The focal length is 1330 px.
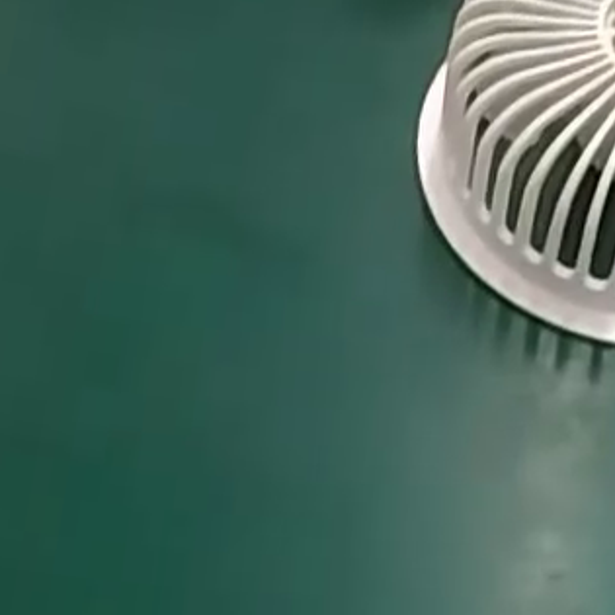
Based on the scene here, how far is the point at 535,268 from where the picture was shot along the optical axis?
10.05 inches

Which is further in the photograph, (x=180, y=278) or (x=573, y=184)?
(x=180, y=278)

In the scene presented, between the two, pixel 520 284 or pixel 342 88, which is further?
pixel 342 88

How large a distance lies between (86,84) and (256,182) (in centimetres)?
4.8

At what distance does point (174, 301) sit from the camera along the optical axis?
0.28m

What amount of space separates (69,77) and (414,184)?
0.08 meters

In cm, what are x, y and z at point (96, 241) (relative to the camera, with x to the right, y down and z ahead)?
(-4.5, -1.4, 28.4)

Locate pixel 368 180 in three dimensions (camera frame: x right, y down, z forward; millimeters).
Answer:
(13, -27, 283)

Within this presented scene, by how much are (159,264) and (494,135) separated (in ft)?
0.26

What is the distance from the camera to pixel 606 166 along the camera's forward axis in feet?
0.80

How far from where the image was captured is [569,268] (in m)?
0.25

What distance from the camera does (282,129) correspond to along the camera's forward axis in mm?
293

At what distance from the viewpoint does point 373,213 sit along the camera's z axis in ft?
0.92

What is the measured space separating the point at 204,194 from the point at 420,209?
47 millimetres

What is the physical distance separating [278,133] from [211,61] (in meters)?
0.02

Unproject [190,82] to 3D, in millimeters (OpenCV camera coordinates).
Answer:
(-27, -51, 298)

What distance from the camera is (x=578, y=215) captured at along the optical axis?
0.25m

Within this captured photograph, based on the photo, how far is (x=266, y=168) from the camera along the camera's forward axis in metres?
0.29

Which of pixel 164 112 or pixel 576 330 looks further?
pixel 164 112

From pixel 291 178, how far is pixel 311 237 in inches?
0.58

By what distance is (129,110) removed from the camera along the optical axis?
0.975 ft
